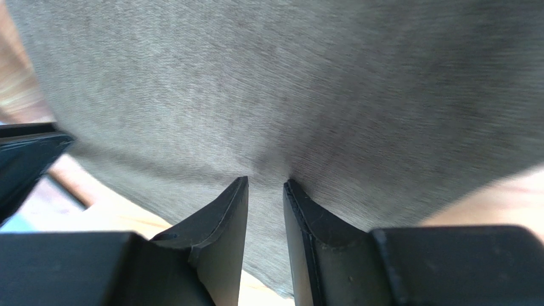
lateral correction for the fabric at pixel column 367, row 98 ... right
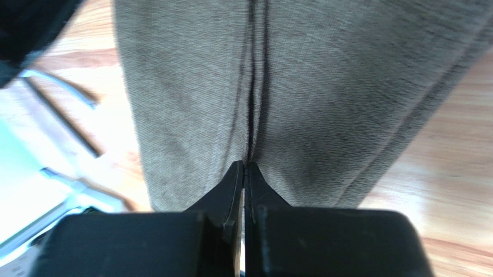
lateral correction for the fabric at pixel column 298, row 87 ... right
